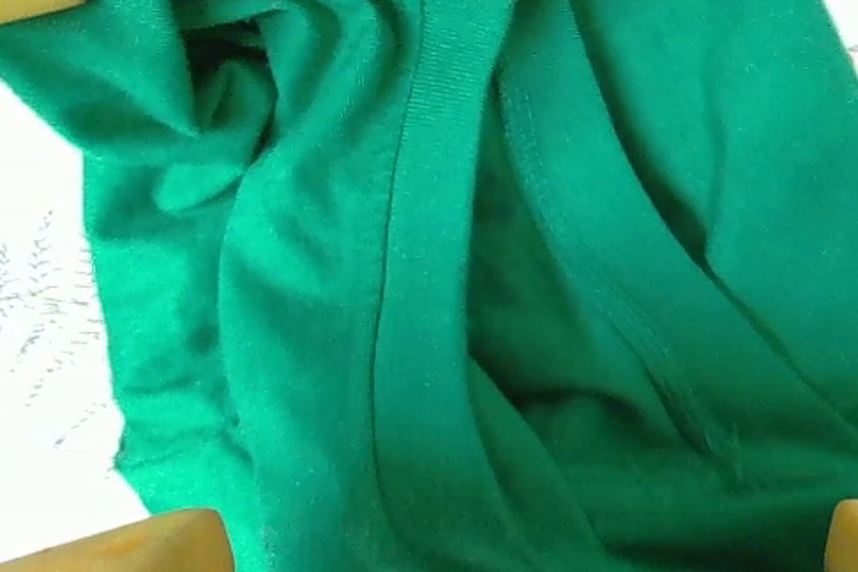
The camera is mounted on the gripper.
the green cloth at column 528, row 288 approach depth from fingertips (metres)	0.057
